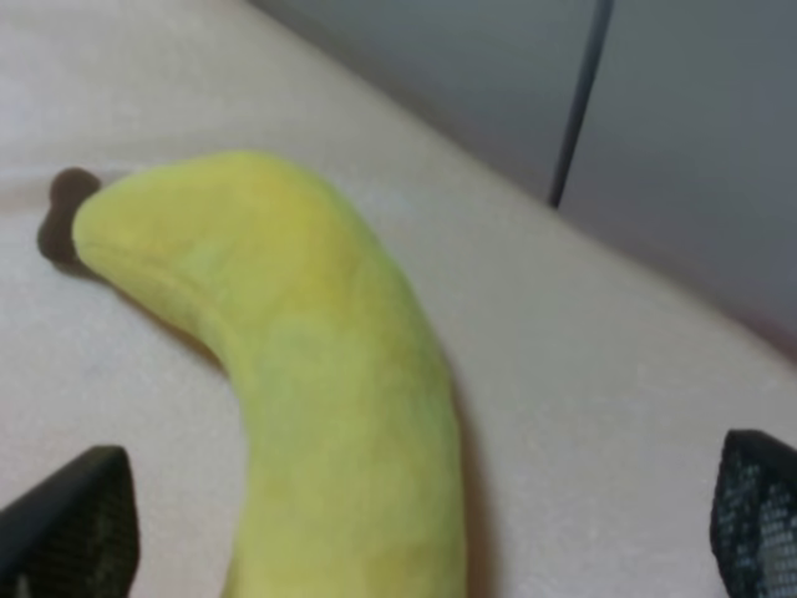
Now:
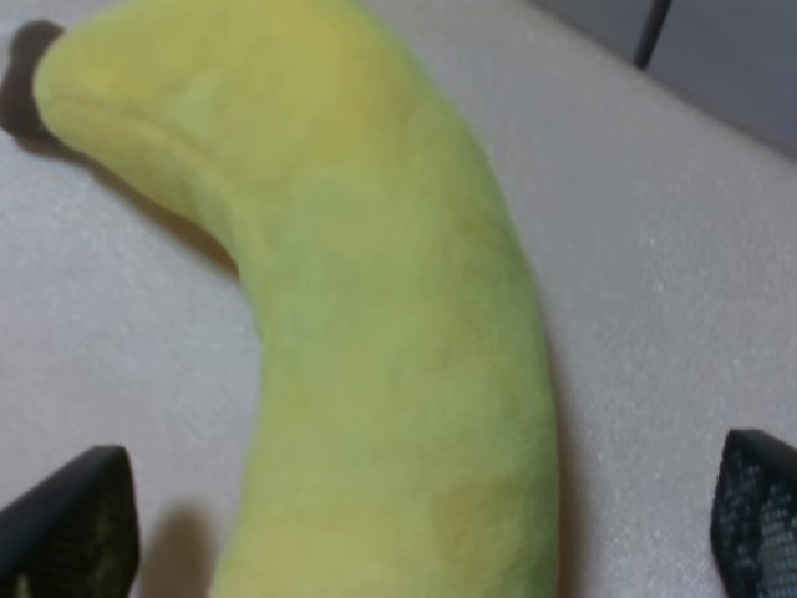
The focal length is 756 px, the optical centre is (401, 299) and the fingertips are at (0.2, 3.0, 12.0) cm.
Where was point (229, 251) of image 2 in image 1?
[224, 364]
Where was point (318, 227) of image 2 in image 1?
[291, 360]
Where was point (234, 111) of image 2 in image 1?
[231, 270]
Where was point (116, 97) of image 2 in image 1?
[139, 249]
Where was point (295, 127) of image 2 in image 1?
[275, 285]
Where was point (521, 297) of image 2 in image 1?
[435, 404]
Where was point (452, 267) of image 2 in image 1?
[383, 388]
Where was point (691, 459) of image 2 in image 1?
[585, 522]
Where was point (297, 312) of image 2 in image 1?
[275, 422]
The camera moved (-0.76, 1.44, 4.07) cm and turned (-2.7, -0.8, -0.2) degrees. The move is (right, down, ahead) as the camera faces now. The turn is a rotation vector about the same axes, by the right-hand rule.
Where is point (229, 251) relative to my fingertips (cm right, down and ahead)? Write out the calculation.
In image 1: (224, 364)
Lens distortion: small
With the camera's turn undone = (224, 364) rotated by (2.7, 0.8, 0.2) degrees = (235, 327)
Disparity in y = 327 - 251 = 76 px
Pixels from centre = 327 - 299 = 28 px
Depth = (focal length · move down - pixels from centre · move ahead) / disparity = (756 · 1.44 - 28 · 4.07) / 76 = (1088.64 - 113.96) / 76 = 974.68 / 76 = 12.8 cm
Right of the camera = (x - centre x) · depth / focal length = (229 - 401) · 12.8 / 756 = -2.9 cm
Down from the camera = (y - centre y) · depth / focal length = (251 - 299) · 12.8 / 756 = -0.8 cm
Offset = (right, down, depth) - fingertips = (-2.9, -0.8, 12.8) - (0.2, 3.0, 12.0) = (-3.1, -3.8, 0.8) cm
Would closing now pinch that exact spot? no
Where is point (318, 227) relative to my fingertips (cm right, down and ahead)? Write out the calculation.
In image 1: (291, 360)
Lens distortion: small
With the camera's turn undone = (291, 360) rotated by (2.7, 0.8, 0.2) degrees = (302, 324)
Disparity in y = 324 - 227 = 97 px
Pixels from centre = 324 - 299 = 25 px
Depth = (focal length · move down - pixels from centre · move ahead) / disparity = (756 · 1.44 - 25 · 4.07) / 97 = (1088.64 - 101.75) / 97 = 986.89 / 97 = 10.2 cm
Right of the camera = (x - centre x) · depth / focal length = (318 - 401) · 10.2 / 756 = -1.1 cm
Down from the camera = (y - centre y) · depth / focal length = (227 - 299) · 10.2 / 756 = -1.0 cm
Offset = (right, down, depth) - fingertips = (-1.1, -1.0, 10.2) - (0.2, 3.0, 12.0) = (-1.3, -4.0, -1.8) cm
Would closing now pinch that exact spot? no
